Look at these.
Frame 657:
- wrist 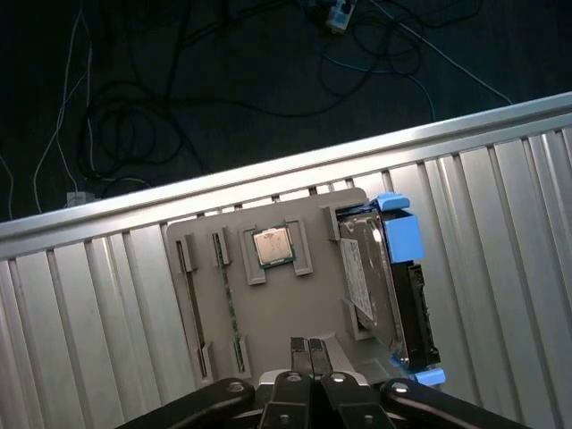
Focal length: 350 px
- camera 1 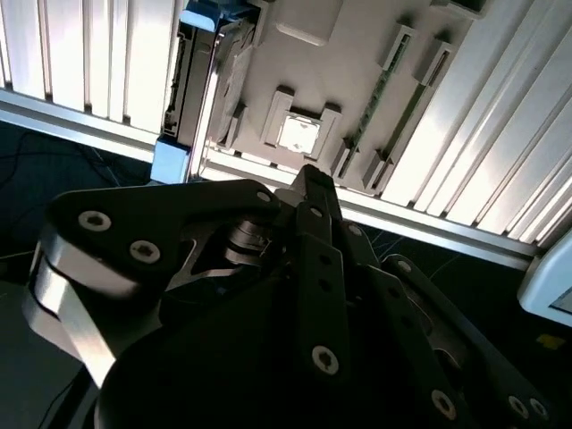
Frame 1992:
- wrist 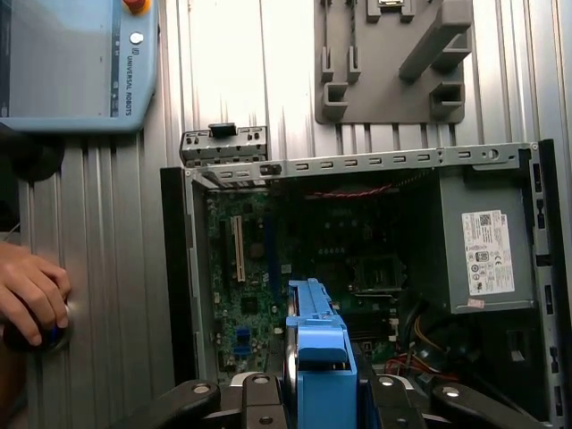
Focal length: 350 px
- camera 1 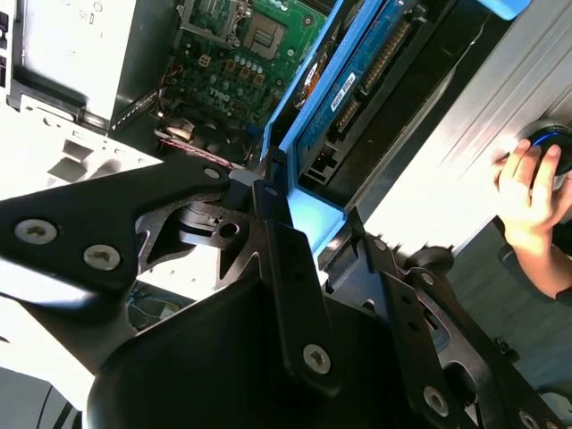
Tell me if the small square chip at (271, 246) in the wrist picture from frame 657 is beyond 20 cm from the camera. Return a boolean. True
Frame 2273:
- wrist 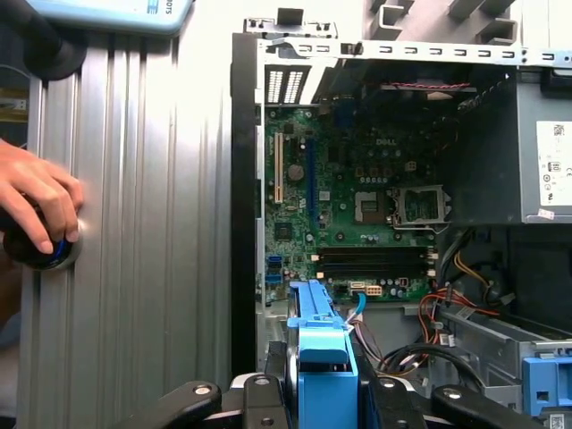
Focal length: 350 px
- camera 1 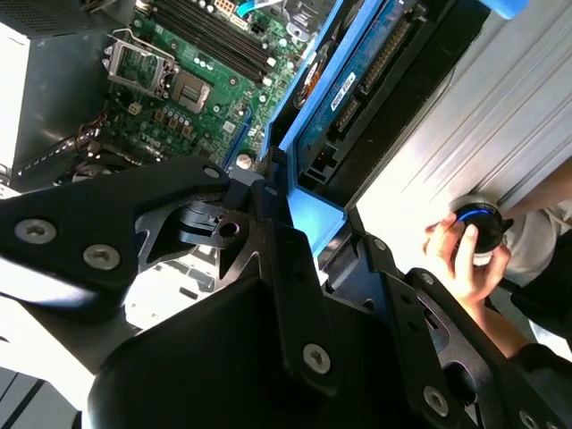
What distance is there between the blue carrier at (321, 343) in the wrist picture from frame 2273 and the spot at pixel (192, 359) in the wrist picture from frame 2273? The estimated distance from the spot at pixel (192, 359) in the wrist picture from frame 2273 to the blue carrier at (321, 343) in the wrist picture from frame 2273 is 36.4 cm.
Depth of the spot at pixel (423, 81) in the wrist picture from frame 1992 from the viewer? The distance from the camera to the spot at pixel (423, 81) in the wrist picture from frame 1992 is 48.9 cm.
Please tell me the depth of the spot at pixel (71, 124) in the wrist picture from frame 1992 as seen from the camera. From the look of it, the spot at pixel (71, 124) in the wrist picture from frame 1992 is 46.1 cm from the camera.
